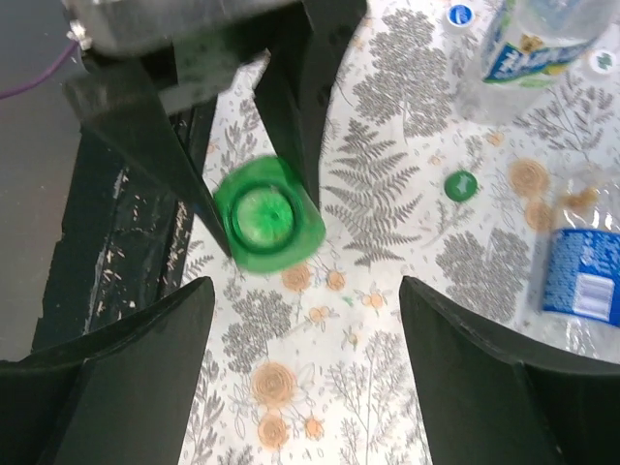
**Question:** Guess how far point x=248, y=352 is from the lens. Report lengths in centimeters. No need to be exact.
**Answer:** About 37 centimeters.

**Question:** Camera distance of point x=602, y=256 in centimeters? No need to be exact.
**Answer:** Roughly 31 centimeters from the viewpoint.

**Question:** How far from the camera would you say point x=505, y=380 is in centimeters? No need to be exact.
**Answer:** Roughly 7 centimeters from the viewpoint.

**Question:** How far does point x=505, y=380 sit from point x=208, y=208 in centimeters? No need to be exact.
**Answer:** That's roughly 13 centimeters.

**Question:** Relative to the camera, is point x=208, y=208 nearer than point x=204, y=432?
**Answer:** Yep

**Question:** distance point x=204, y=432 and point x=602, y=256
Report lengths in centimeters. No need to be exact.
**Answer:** 38 centimeters or so.

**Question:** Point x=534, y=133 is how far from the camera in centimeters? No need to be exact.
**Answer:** 39 centimeters or so.

